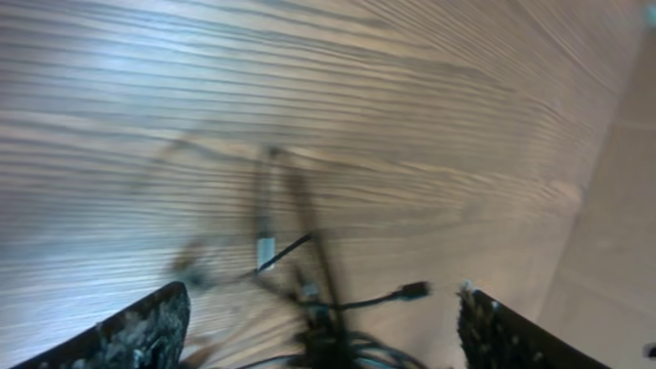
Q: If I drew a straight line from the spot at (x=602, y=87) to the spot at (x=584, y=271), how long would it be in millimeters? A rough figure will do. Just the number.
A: 426
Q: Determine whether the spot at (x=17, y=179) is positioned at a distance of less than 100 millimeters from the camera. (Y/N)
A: N
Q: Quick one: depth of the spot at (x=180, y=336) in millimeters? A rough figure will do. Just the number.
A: 91
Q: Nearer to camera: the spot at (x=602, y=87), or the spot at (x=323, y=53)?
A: spot at (x=323, y=53)
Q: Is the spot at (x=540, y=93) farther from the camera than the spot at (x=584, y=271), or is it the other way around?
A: spot at (x=584, y=271)
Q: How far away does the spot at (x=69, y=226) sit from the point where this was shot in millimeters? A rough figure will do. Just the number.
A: 194
